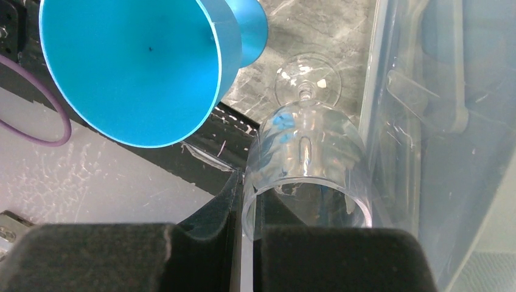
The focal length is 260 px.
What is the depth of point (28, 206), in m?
0.436
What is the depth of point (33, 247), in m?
0.031
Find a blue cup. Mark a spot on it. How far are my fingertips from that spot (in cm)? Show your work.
Where the fingertips would meet: at (252, 178), depth ≈ 14.9 cm
Blue cup: at (145, 58), depth ≈ 17.0 cm
Ahead = object depth − fingertip depth = 17.0 − 14.9 = 2.1 cm
Right of the fingertips ≈ -7.0 cm
Down from the fingertips ≈ -7.5 cm
Distance = √(ahead² + right² + down²) = √(2.1² + (-7.0)² + (-7.5)²) = 10.5 cm
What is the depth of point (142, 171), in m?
0.357
